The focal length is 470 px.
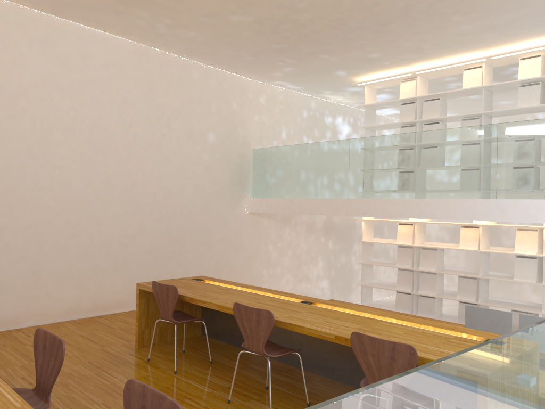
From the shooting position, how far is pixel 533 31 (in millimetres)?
5139

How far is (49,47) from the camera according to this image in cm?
519

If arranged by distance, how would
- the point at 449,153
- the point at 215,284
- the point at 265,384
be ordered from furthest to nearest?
the point at 449,153 > the point at 215,284 > the point at 265,384

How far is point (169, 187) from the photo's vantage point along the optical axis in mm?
6297

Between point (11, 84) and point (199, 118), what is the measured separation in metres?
2.41

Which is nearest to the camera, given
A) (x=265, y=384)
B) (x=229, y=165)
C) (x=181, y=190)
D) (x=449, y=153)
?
(x=265, y=384)

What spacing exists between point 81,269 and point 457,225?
26.1ft

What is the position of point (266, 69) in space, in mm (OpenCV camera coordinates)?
(-81, -1944, 6801)

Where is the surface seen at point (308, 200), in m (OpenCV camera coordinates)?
(0.49, -0.05, 6.38)

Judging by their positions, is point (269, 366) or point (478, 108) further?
point (478, 108)

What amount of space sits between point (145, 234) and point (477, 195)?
3963 mm

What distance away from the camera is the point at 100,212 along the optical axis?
5625 millimetres

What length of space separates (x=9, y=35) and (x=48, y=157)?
1305 mm

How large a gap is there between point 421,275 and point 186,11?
4.55m

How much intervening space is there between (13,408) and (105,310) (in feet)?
13.6

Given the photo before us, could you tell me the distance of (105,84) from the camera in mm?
5650

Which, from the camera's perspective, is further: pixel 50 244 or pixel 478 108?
pixel 478 108

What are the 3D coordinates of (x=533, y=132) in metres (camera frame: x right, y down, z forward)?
(2.50, -0.69, 4.54)

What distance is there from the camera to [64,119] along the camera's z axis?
17.5 ft

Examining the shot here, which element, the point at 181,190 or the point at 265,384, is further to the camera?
the point at 181,190

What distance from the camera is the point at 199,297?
149 inches

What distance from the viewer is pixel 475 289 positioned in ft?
19.8

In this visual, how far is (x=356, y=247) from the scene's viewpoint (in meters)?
9.35
